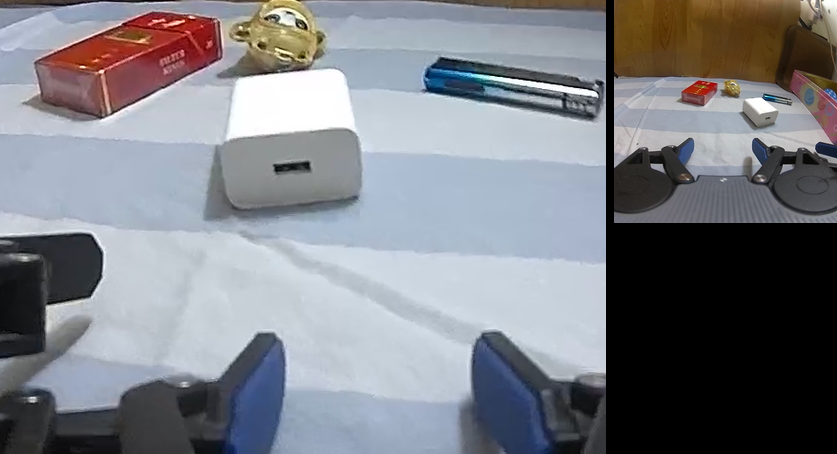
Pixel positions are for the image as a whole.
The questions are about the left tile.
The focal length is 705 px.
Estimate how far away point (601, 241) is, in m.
0.219
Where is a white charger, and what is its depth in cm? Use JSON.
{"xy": [293, 138], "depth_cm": 23.1}
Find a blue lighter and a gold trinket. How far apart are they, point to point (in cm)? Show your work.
Blue lighter: pixel (513, 86), depth ≈ 30.6 cm
Gold trinket: pixel (279, 30), depth ≈ 33.7 cm
Gap across the image ≈ 11.4 cm
Depth gap = 33.7 - 30.6 = 3.1 cm
Total distance = √(gap across the image² + depth gap²) = √(11.4² + 3.1²) = 11.8 cm
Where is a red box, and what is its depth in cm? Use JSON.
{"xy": [128, 63], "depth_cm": 31.7}
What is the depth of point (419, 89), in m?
0.323
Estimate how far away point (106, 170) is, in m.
0.267
